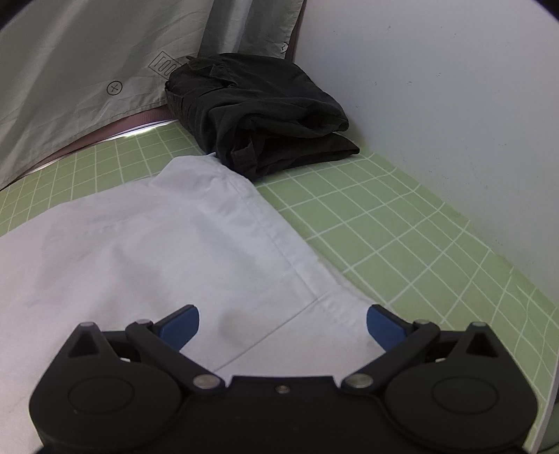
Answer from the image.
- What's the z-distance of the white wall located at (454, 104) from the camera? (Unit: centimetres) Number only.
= 24.5
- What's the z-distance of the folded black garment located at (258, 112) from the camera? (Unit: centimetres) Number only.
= 24.4
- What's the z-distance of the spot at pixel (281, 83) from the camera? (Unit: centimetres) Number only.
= 35.7
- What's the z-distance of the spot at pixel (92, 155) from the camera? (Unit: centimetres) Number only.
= 31.8
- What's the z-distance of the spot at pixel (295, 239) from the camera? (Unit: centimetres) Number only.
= 21.7
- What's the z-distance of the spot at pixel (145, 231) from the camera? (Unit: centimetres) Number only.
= 21.1
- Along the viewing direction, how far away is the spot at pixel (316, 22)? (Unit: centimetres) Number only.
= 35.1
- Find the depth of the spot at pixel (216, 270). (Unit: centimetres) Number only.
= 19.6
